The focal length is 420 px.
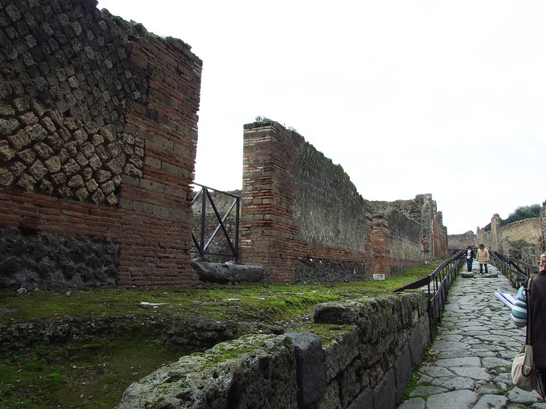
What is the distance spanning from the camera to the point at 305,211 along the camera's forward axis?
35.4 feet

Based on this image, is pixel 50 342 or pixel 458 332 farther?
pixel 458 332

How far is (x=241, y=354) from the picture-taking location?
6.86ft

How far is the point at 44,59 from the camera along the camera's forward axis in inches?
165

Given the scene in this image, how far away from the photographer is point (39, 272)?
156 inches

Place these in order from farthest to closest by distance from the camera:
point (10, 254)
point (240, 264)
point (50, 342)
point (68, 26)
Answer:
point (240, 264), point (68, 26), point (10, 254), point (50, 342)

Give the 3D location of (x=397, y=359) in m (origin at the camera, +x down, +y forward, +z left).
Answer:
(1.81, 4.86, -1.45)

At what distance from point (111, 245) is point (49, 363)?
2494 millimetres

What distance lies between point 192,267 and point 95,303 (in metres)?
2.75

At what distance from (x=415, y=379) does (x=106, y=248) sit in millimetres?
4162

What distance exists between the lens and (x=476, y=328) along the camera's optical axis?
26.7 feet

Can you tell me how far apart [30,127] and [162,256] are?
7.46 ft

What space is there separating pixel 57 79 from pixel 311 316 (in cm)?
367

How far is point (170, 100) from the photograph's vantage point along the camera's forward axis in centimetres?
596

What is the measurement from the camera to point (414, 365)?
18.8 feet

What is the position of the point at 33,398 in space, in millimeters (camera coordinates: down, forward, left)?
(942, 2023, 1159)

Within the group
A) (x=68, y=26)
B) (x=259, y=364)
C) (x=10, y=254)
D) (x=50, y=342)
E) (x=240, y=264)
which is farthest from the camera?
(x=240, y=264)

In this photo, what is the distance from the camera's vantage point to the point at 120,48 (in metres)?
5.20

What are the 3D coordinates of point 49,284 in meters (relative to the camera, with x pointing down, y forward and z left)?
(0.77, 4.05, 2.17)

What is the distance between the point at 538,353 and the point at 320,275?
8.18 metres

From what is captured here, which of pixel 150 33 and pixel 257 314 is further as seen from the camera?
pixel 150 33

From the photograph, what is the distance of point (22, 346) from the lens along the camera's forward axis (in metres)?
2.50

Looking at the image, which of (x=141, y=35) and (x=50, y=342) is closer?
(x=50, y=342)
